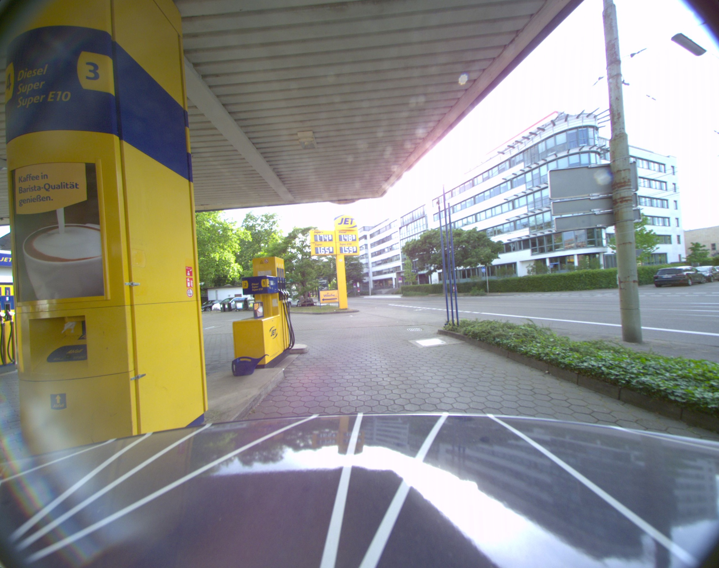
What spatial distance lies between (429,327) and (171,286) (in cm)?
972

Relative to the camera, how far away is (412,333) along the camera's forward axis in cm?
990

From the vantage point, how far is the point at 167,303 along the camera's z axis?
2.38 metres

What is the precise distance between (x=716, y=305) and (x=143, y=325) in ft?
66.2

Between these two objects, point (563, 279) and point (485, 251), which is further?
point (485, 251)

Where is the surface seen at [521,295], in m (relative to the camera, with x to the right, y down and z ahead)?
(16.03, 0.89, 25.21)

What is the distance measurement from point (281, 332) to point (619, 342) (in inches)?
341

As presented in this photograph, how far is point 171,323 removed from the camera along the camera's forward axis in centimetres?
242

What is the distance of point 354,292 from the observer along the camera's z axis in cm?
7848

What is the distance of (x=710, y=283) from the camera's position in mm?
22421

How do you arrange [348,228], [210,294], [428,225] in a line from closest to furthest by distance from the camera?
[348,228] → [210,294] → [428,225]

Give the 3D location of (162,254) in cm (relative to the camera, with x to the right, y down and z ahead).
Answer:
(-187, -30, 238)

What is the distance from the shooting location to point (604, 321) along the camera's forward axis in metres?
9.84

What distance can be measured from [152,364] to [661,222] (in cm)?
6808

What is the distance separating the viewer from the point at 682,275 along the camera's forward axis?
2044cm

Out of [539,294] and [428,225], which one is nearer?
[539,294]

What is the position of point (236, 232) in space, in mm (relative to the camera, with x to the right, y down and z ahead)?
(-19533, -8465, 39628)

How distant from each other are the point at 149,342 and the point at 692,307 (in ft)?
62.7

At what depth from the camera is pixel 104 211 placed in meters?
1.87

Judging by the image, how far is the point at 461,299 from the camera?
2688cm

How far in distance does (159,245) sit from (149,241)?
0.12 m

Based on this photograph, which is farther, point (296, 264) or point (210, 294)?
point (210, 294)

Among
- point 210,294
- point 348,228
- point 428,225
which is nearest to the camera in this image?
point 348,228
